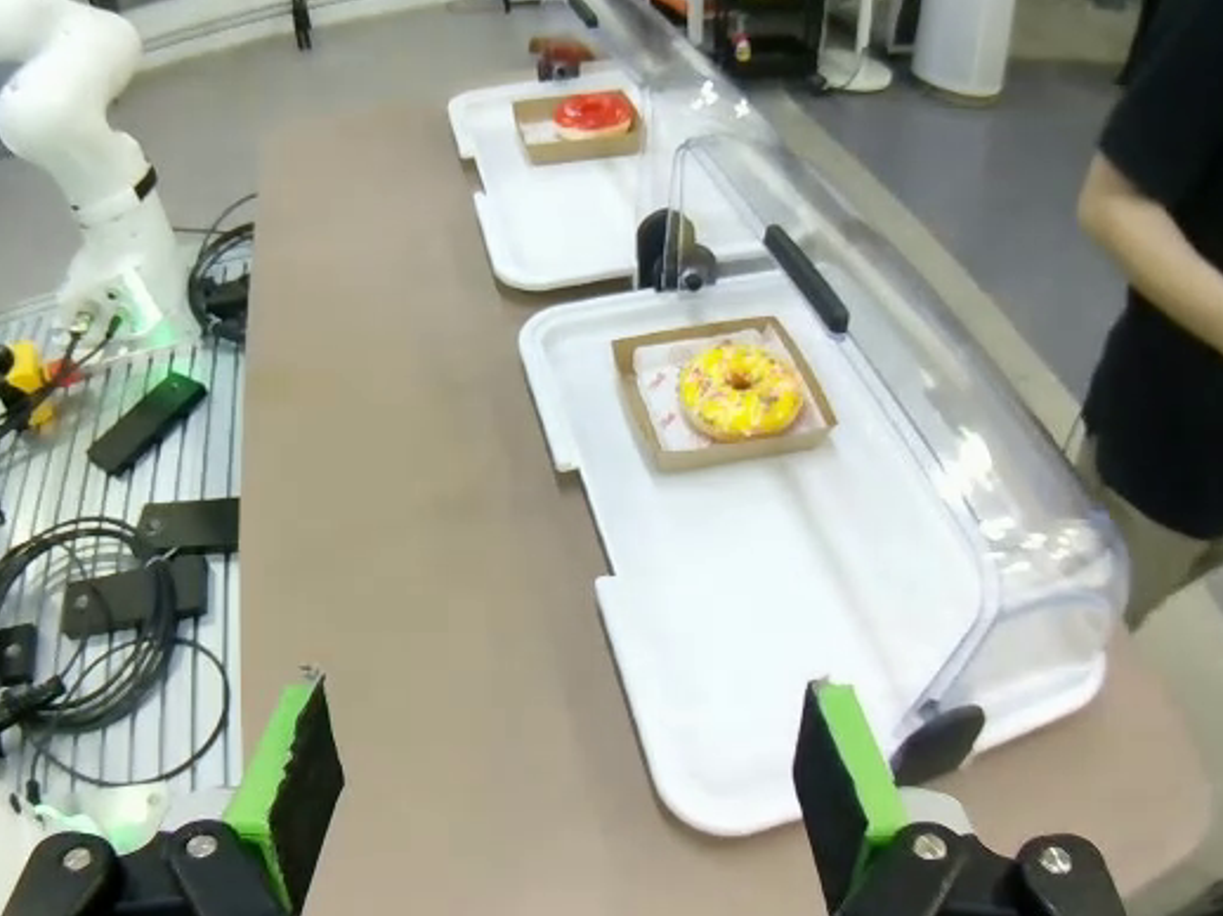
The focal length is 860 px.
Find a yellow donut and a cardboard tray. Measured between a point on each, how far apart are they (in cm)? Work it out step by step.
Yellow donut: pixel (737, 390), depth ≈ 62.7 cm
Cardboard tray: pixel (789, 442), depth ≈ 60.4 cm
Difference across the image ≈ 5.2 cm
Depth difference = 62.7 - 60.4 = 2.3 cm
Distance = sqrt(difference across the image^2 + depth difference^2) = sqrt(5.2^2 + 2.3^2) = 5.7 cm
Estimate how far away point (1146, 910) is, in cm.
104.6
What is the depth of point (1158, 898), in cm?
104.6
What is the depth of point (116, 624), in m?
0.73
